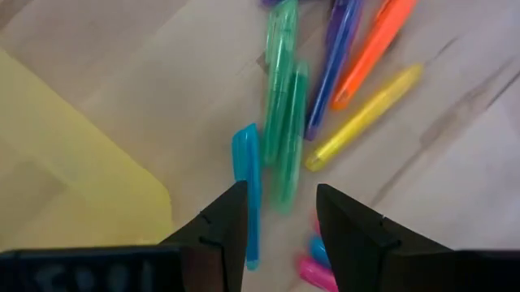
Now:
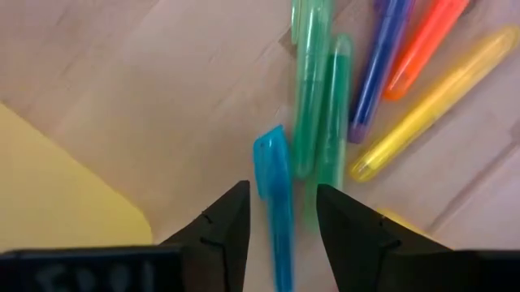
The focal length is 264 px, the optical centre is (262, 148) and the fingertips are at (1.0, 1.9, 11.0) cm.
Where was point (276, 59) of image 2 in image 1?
[253, 73]
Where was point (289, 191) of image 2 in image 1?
[258, 174]
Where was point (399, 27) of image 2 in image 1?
[342, 57]
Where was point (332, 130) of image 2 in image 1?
[293, 128]
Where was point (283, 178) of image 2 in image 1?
[254, 164]
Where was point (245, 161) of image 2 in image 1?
[226, 149]
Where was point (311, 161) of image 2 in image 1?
[276, 152]
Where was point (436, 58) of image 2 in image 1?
[368, 82]
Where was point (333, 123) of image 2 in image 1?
[293, 124]
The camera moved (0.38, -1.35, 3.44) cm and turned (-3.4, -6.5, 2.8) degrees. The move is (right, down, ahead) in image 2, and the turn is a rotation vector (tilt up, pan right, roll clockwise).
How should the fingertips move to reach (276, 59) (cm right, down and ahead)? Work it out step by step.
Match in image 1: (253, 73)
Lens distortion: small
Corrected for the turn = (253, 73) rotated by (3.4, 6.5, -2.8) degrees = (279, 55)
Parallax in y = 55 - 59 = -4 px, too small to triangulate
Depth ≈ 10.7 cm
Right of the camera = (x - centre x) * depth / focal length = (276 - 262) * 10.7 / 264 = 0.6 cm
Down from the camera = (y - centre y) * depth / focal length = (59 - 148) * 10.7 / 264 = -3.6 cm
Offset = (right, down, depth) - fingertips = (0.6, -3.6, 10.7) - (1.0, 1.9, 11.0) = (-0.4, -5.5, -0.3) cm
Would the fingertips close on that exact spot? no
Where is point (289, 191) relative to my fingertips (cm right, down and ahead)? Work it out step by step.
Match in image 1: (258, 174)
Lens distortion: small
Corrected for the turn = (258, 174) rotated by (3.4, 6.5, -2.8) degrees = (289, 158)
Parallax in y = 158 - 191 = -33 px
Pixels from centre = 158 - 148 = 10 px
Depth = (focal length * move down - pixels from centre * move ahead) / parallax = (264 * (-1.35) - 10 * 3.44) / (-33) = (-356.4 - 34.4) / (-33) = -390.8 / (-33) = 11.8 cm
Right of the camera = (x - centre x) * depth / focal length = (289 - 262) * 11.8 / 264 = 1.2 cm
Down from the camera = (y - centre y) * depth / focal length = (191 - 148) * 11.8 / 264 = 1.9 cm
Offset = (right, down, depth) - fingertips = (1.2, 1.9, 11.8) - (1.0, 1.9, 11.0) = (0.2, 0.0, 0.8) cm
Would the fingertips close on that exact spot? maybe
